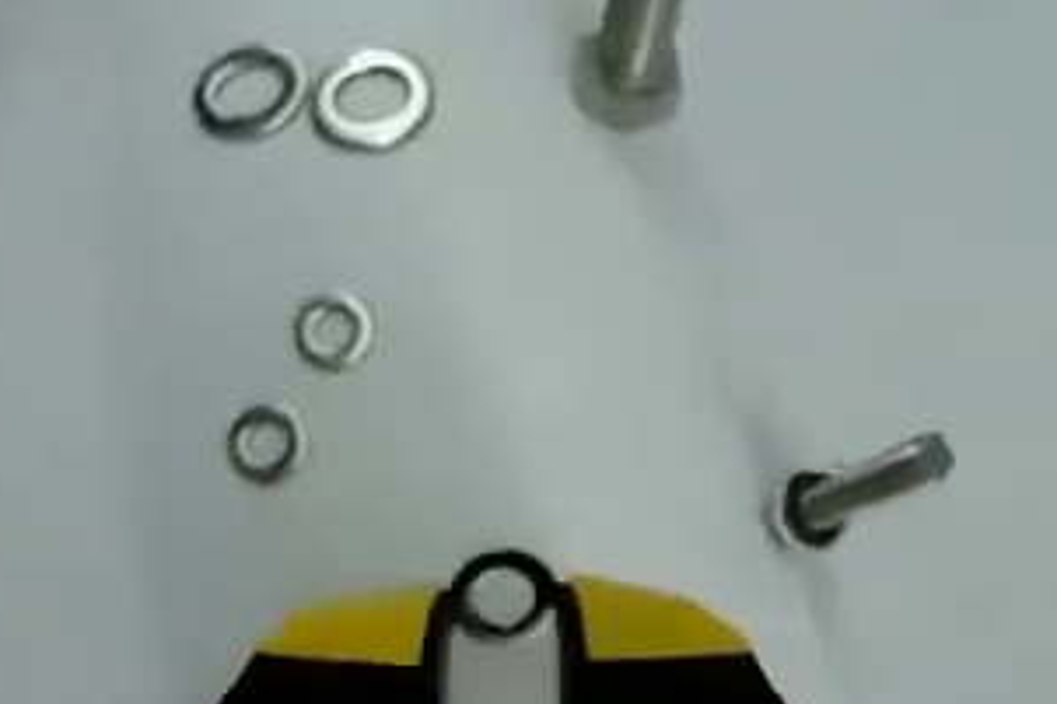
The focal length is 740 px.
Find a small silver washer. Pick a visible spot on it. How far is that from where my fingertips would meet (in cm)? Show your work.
Where the fingertips would meet: pixel (498, 598), depth ≈ 12.5 cm
Small silver washer: pixel (386, 131), depth ≈ 20.6 cm
Ahead = object depth − fingertip depth = 20.6 − 12.5 = 8.1 cm
Right of the fingertips ≈ -2.9 cm
Down from the fingertips ≈ -9.8 cm
Total distance = √(ahead² + right² + down²) = √(8.1² + (-2.9)² + (-9.8)²) = 13.0 cm
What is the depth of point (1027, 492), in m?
0.156
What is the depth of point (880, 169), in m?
0.202
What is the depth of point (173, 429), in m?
0.169
